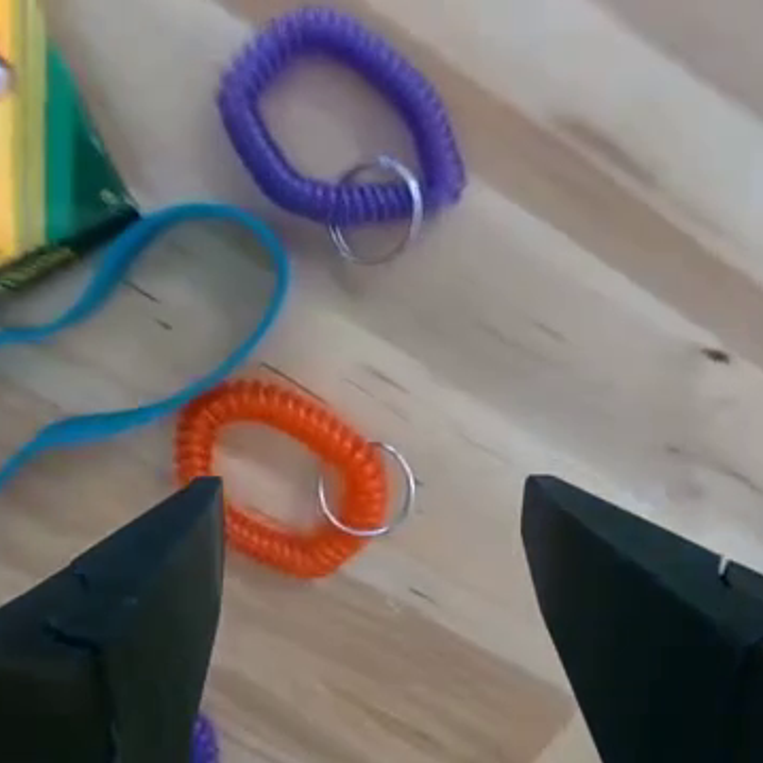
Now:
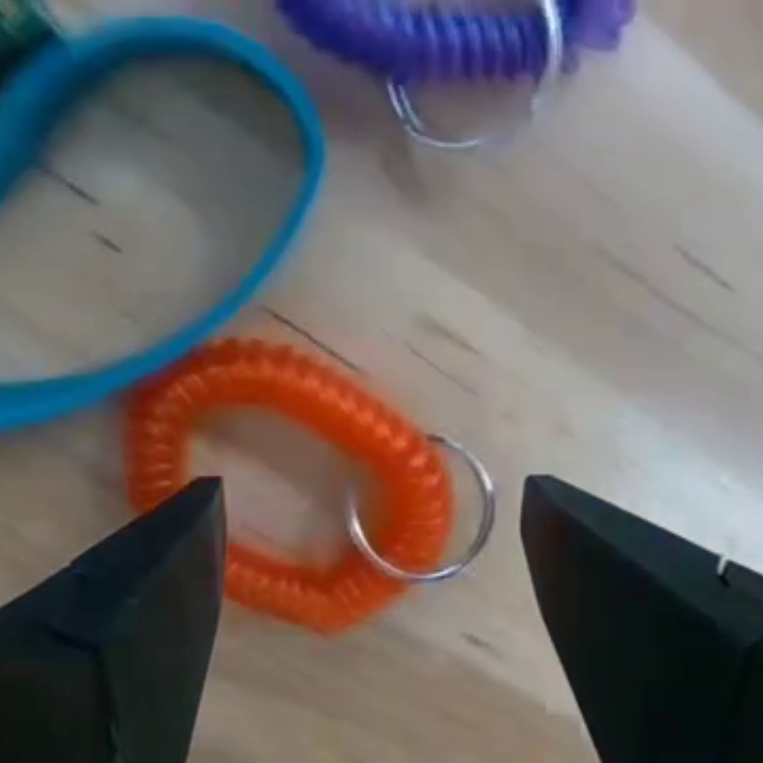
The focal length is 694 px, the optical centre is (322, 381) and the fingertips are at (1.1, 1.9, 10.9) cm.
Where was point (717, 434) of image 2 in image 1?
[572, 437]
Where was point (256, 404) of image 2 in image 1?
[255, 423]
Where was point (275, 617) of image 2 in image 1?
[272, 567]
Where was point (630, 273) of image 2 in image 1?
[495, 333]
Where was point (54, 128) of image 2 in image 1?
[133, 261]
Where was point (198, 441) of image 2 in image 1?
[219, 448]
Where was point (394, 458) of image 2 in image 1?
[348, 457]
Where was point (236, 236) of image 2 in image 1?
[240, 318]
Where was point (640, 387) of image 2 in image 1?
[515, 407]
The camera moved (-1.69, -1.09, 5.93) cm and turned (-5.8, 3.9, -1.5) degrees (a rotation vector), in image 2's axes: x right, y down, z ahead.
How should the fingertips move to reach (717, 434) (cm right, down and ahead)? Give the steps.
Same point in image 1: (572, 437)
Lens distortion: small
Corrected for the turn = (572, 437) rotated by (5.8, -3.9, 1.5) degrees = (518, 372)
Parallax in x = 518 - 717 = -199 px
Pixels from centre = 518 - 322 = 196 px
Depth = (focal length * move right - pixels from centre * move ahead) / parallax = (694 * (-1.69) - 196 * 5.93) / (-199) = (-1172.86 - 1162.28) / (-199) = -2335.14 / (-199) = 11.7 cm
Right of the camera = (x - centre x) * depth / focal length = (717 - 322) * 11.7 / 694 = 6.7 cm
Down from the camera = (y - centre y) * depth / focal length = (434 - 381) * 11.7 / 694 = 0.9 cm
Offset = (right, down, depth) - fingertips = (6.7, 0.9, 11.7) - (1.1, 1.9, 10.9) = (5.6, -1.0, 0.8) cm
Between the fingers? no
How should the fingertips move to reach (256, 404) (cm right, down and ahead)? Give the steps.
Same point in image 1: (255, 423)
Lens distortion: small
Corrected for the turn = (255, 423) rotated by (5.8, -3.9, 1.5) degrees = (207, 350)
Parallax in y = 350 - 404 = -54 px
Pixels from centre = 350 - 381 = -31 px
Depth = (focal length * move down - pixels from centre * move ahead) / parallax = (694 * (-1.09) - (-31) * 5.93) / (-54) = (-756.46 - (-183.83)) / (-54) = -572.63 / (-54) = 10.6 cm
Right of the camera = (x - centre x) * depth / focal length = (256 - 322) * 10.6 / 694 = -1.0 cm
Down from the camera = (y - centre y) * depth / focal length = (404 - 381) * 10.6 / 694 = 0.4 cm
Offset = (right, down, depth) - fingertips = (-1.0, 0.4, 10.6) - (1.1, 1.9, 10.9) = (-2.1, -1.5, -0.3) cm
Between the fingers? maybe
